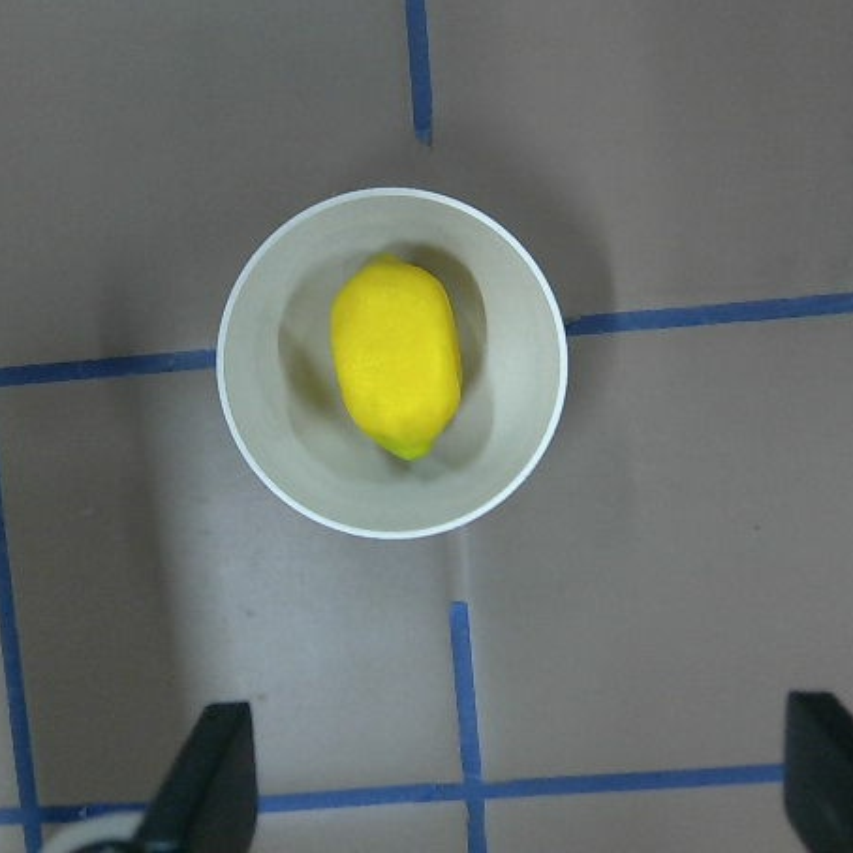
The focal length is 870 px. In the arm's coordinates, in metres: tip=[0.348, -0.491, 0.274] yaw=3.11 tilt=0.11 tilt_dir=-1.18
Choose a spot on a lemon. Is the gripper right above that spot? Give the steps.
Lemon: pixel (397, 356)
Where the gripper would land: (502, 510)
Gap right in the picture ≈ -0.046 m
Gap up in the picture ≈ 0.078 m
Picture right, in the arm's axes = (cos(yaw), sin(yaw)) = (cos(3.11), sin(3.11)) = (-1.000, 0.032)
Picture up, in the arm's axes = (-sin(yaw), cos(yaw)) = (-0.032, -1.000)
Move = gap right * picture right + gap up * picture up = -0.046 * (-1.000, 0.032) + 0.078 * (-0.032, -1.000) = (0.044, -0.079) m
New position = tip + move = (0.348, -0.491) + (0.044, -0.079) = (0.392, -0.570) m
Distance to move = sqrt(0.044^2 + (-0.079)^2) = 0.090 m
Lined up (within 0.02 m)? 0.090 >= 0.02, so no
